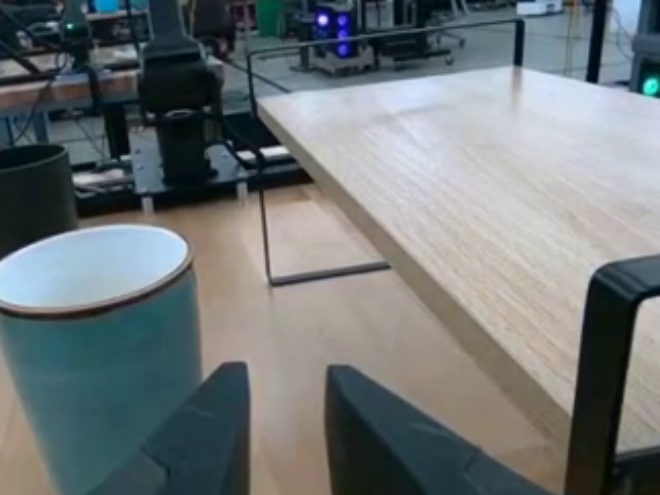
the surface at (207, 129) distance from viewpoint (mm) = 733
distance from the surface at (438, 3) to the surface at (119, 463) (mm) = 4052
camera distance difference the surface at (293, 350) vs the surface at (142, 371) (mm) = 181
the surface at (413, 491) observed depth (mm) = 71
nearer the camera, the surface at (119, 463) or the surface at (442, 455) = surface at (442, 455)
the surface at (438, 3) depth (mm) = 3979
